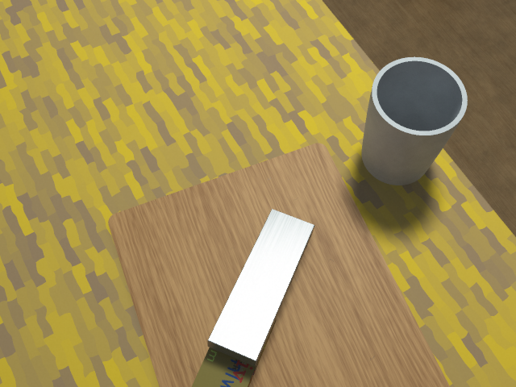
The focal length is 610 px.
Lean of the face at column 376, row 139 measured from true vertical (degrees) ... 3
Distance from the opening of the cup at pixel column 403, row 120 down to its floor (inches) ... 4
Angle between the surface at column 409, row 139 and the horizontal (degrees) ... 89
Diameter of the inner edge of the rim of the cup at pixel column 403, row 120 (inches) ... 3
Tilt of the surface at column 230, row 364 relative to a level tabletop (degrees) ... 0
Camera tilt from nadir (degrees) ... 26
